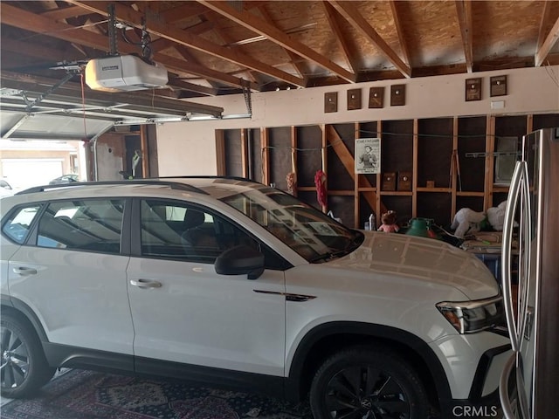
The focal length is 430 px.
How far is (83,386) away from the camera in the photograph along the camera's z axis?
3.24 meters

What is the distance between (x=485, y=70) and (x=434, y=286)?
4.73 meters

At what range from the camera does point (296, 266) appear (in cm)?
240

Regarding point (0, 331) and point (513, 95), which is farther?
point (513, 95)

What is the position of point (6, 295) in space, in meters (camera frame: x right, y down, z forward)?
(-1.91, 0.60, 2.97)

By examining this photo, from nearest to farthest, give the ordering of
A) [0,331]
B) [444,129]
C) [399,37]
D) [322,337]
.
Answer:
[322,337]
[0,331]
[399,37]
[444,129]

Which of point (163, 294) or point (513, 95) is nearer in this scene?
point (163, 294)

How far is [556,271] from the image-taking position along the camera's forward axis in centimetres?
133

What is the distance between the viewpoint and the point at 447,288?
2180mm

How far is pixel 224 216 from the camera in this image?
102 inches

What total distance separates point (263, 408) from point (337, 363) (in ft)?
2.75

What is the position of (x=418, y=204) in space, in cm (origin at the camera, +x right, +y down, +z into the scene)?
(210, -7, 642)

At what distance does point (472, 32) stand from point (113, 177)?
22.2 feet

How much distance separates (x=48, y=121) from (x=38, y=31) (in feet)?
7.76

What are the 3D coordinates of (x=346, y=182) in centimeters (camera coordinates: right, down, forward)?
(109, -45, 693)

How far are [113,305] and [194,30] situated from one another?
383cm

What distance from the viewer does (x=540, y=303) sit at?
53.8 inches

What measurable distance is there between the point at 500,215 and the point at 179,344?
4.65 m

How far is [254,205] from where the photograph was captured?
2859 millimetres

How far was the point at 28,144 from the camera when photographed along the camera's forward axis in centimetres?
1038

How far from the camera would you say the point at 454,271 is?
2385mm

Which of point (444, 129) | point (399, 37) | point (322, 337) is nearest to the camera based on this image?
point (322, 337)

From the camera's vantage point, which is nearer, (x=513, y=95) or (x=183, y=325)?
(x=183, y=325)
